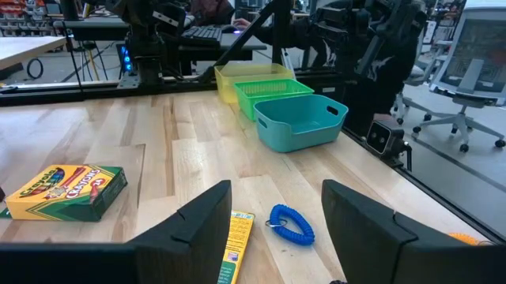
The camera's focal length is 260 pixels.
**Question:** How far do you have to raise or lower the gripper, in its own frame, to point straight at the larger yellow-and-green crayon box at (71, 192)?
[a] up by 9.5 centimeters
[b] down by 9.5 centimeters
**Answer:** [b]

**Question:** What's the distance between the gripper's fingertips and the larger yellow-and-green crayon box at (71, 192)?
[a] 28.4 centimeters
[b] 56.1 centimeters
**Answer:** [a]

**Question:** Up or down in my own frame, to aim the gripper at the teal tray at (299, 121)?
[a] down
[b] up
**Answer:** [a]

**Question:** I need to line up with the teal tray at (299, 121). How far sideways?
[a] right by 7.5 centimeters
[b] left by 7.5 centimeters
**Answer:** [a]

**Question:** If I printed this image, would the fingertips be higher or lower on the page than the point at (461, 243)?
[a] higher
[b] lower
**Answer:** [a]

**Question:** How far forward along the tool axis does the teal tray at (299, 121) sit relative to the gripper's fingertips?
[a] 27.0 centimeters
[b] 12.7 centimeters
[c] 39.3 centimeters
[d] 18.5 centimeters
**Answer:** [c]

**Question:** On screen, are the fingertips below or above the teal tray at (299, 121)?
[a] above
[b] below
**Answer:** [b]

